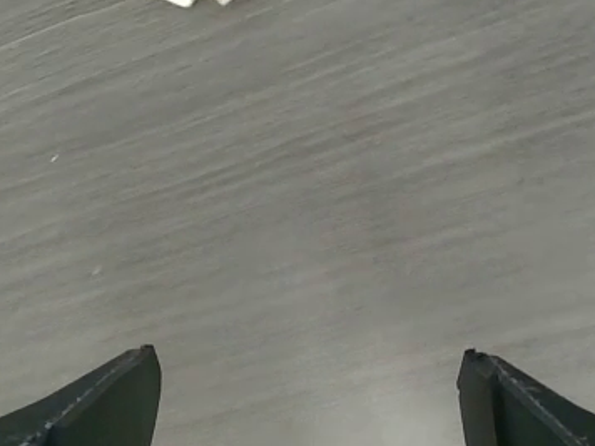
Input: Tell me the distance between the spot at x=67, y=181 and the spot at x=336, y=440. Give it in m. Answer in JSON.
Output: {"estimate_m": 0.193}
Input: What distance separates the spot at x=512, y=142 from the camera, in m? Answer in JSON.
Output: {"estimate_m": 0.300}
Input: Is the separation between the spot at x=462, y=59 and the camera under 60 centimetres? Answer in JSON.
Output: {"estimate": true}
